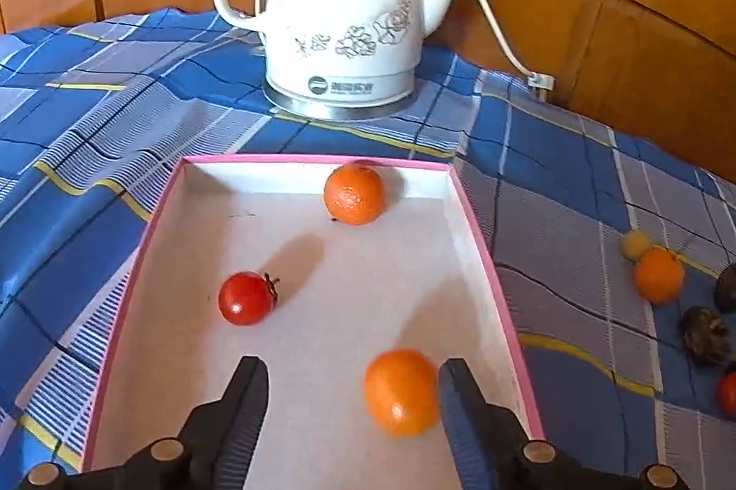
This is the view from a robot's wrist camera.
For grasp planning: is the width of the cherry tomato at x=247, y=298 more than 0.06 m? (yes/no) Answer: No
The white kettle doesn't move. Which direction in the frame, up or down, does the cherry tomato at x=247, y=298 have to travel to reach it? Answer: Up
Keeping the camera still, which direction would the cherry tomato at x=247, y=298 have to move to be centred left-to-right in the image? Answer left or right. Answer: Right
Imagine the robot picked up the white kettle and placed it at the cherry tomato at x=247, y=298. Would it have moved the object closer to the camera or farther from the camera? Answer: Closer
